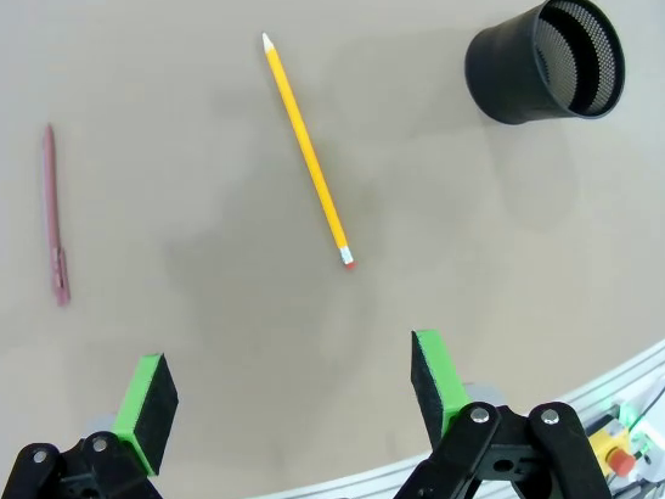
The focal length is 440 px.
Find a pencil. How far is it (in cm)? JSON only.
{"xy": [306, 150], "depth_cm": 31.3}
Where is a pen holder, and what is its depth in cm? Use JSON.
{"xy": [548, 57], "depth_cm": 27.8}
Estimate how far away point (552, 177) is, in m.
0.330
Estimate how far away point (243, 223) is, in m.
0.324
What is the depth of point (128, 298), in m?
0.329
